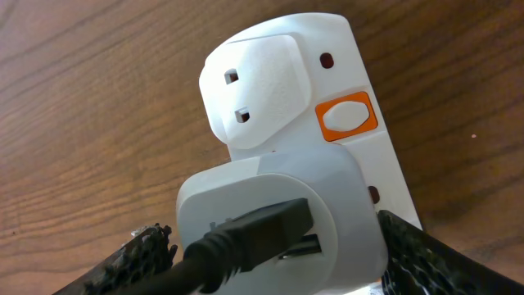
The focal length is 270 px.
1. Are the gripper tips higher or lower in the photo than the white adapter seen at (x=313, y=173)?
lower
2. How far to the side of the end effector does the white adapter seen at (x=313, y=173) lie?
right by 1.6 cm
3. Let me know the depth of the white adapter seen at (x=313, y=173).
7.5 cm
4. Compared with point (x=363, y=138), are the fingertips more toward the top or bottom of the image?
bottom
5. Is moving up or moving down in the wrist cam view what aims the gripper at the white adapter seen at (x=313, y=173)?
up
